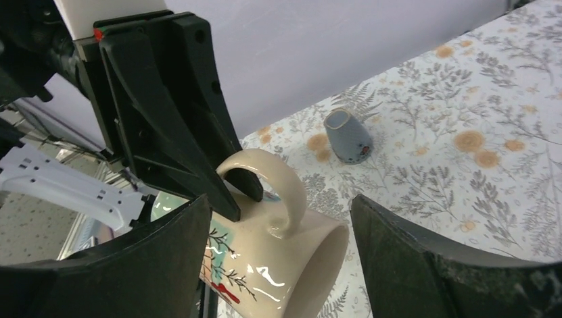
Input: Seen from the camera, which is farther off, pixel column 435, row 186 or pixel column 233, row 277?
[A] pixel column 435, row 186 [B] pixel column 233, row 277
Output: [A] pixel column 435, row 186
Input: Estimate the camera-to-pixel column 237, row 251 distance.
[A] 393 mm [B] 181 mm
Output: [B] 181 mm
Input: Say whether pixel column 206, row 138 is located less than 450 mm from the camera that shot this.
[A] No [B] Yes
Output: [B] Yes
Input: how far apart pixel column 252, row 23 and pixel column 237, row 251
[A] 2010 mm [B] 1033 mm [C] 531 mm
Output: [C] 531 mm
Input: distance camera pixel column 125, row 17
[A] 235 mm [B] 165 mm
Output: [B] 165 mm
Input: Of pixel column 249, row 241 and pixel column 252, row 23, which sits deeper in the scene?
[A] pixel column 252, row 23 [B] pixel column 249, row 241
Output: [A] pixel column 252, row 23
